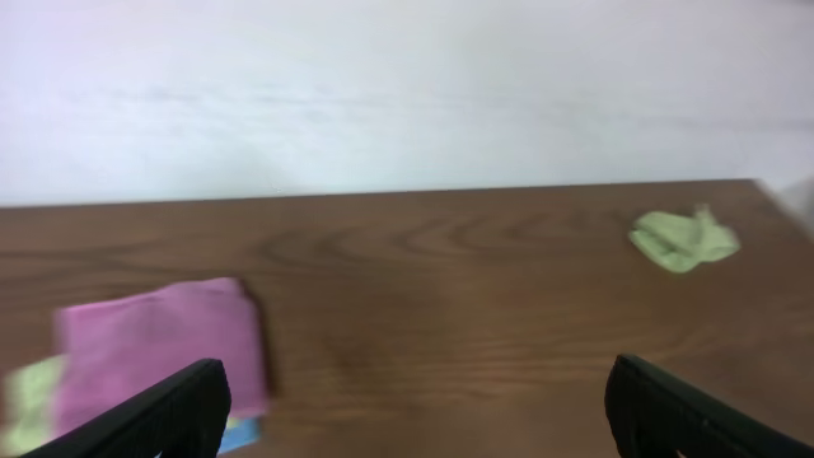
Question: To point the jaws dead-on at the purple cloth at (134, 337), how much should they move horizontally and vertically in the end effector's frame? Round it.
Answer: 25 cm to the left, 18 cm down

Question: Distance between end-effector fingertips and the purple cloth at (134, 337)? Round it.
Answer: 38 cm

